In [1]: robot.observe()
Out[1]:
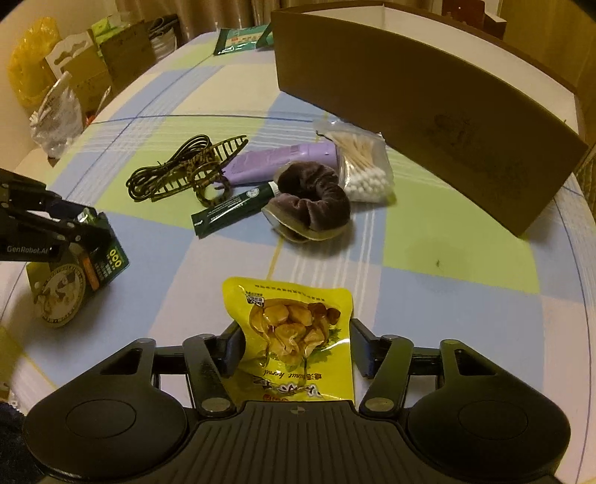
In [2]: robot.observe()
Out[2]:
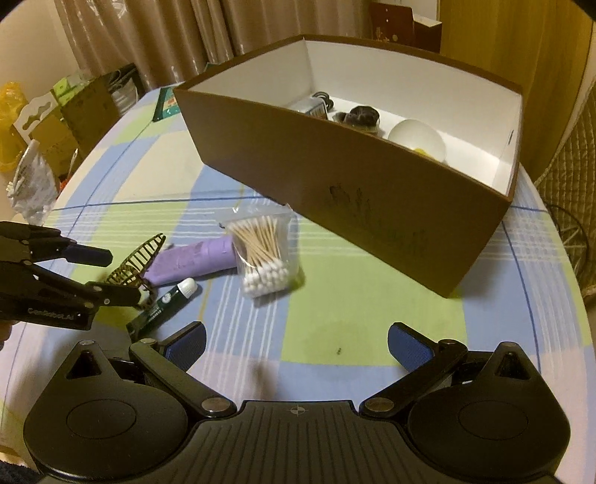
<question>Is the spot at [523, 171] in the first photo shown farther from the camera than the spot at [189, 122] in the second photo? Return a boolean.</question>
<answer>false</answer>
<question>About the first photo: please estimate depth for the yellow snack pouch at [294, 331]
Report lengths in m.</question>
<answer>0.13 m</answer>
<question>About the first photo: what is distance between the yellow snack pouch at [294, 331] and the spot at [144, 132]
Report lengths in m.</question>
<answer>0.34 m</answer>
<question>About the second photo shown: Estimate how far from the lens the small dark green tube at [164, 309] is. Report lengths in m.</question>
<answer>0.22 m</answer>
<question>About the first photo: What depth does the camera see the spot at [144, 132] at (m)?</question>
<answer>0.31 m</answer>
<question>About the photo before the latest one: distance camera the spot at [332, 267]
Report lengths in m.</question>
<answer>0.19 m</answer>
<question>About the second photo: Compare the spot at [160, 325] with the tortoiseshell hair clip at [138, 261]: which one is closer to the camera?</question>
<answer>the spot at [160, 325]</answer>
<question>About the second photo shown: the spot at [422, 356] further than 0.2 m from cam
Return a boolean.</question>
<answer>false</answer>
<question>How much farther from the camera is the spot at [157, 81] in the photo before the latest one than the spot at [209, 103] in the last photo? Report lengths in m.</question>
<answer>0.17 m</answer>
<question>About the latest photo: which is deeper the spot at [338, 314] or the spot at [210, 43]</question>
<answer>the spot at [210, 43]</answer>
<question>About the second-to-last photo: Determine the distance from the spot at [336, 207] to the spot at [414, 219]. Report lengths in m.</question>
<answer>0.08 m</answer>
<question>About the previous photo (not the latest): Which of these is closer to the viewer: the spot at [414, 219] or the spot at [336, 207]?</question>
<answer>the spot at [336, 207]</answer>
